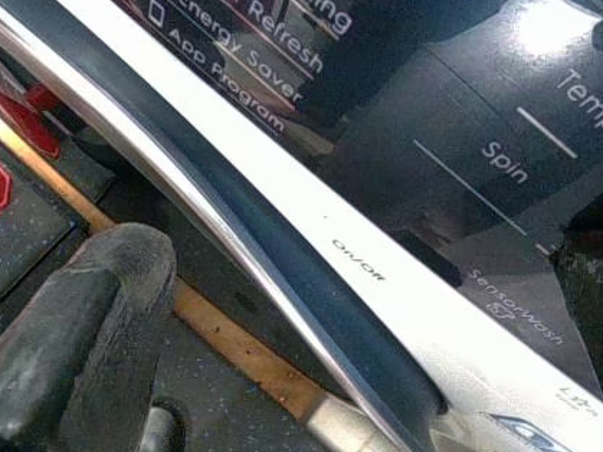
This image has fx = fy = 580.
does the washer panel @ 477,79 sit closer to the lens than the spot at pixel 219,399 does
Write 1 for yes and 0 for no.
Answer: 1
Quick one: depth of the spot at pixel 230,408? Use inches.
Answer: Approx. 25.2 inches.
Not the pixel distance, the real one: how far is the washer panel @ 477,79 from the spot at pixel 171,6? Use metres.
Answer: Approx. 0.062 metres.
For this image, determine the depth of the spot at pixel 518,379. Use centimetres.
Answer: Approx. 16.0 centimetres.
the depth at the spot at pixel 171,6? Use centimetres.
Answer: Approx. 11.4 centimetres.
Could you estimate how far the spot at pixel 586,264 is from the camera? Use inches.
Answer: Approx. 3.4 inches.
